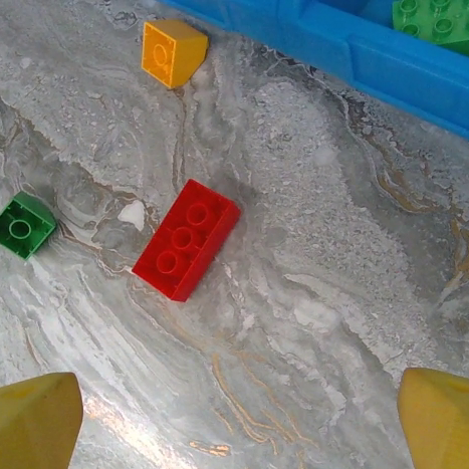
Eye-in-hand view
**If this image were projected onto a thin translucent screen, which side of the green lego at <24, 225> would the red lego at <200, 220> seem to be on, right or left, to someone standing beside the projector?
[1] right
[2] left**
1

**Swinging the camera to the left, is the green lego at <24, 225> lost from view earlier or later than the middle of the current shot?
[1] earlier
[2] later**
2

